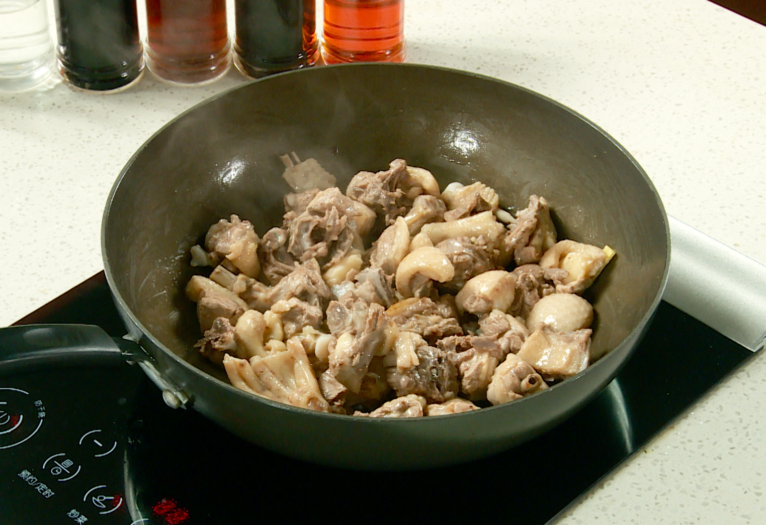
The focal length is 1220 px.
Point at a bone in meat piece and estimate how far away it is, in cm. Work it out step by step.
Position in the image: (279, 377)
Endpoints: (224, 362), (329, 405)
Apparent span = √((329 − 224)² + (405 − 362)²) = 113 px
Real span ≈ 6.4 cm
Distance = focal length × real span ÷ apparent span = 1220 × 6.4 ÷ 113 = 69.1 cm
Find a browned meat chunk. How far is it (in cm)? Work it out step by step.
Position in the image: (426, 317)
Endpoints: (387, 310), (462, 327)
Apparent span = √((462 − 387)² + (327 − 310)²) = 77 px
Real span ≈ 4.7 cm
Distance = focal length × real span ÷ apparent span = 1220 × 4.7 ÷ 77 = 74.5 cm
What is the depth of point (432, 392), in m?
0.69
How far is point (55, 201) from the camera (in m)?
0.85
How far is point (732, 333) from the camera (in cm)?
75.7
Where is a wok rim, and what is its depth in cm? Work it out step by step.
Position in the image: (300, 411)
Endpoints: (101, 246), (668, 269)
Apparent span = √((668 − 101)² + (269 − 246)²) = 567 px
Real span ≈ 29.8 cm
Distance = focal length × real span ÷ apparent span = 1220 × 29.8 ÷ 567 = 64.1 cm
